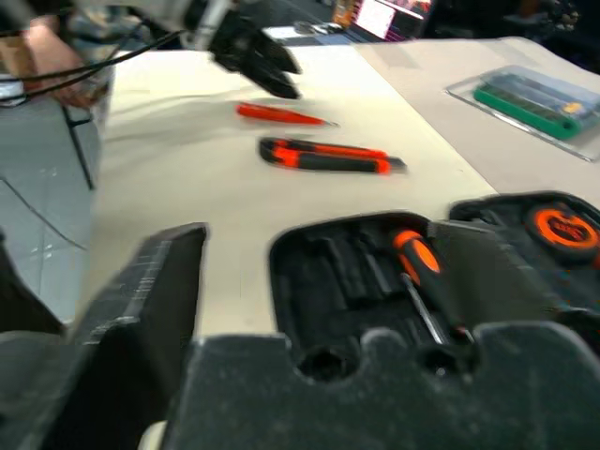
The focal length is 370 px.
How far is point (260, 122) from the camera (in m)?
0.449
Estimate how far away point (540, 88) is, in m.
0.539
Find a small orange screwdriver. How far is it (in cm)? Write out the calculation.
Pixel: (247, 110)
Opposite edges: (236, 108), (337, 125)
Size in pixels = √((337 − 236)² + (125 − 108)²) = 102 px
Physical size ≈ 12.5 cm
Depth = focal length × physical size / size in pixels = 370 × 12.5 / 102 = 45.3 cm
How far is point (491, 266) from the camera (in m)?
0.077
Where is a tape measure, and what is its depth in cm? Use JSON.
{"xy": [567, 234], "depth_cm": 28.6}
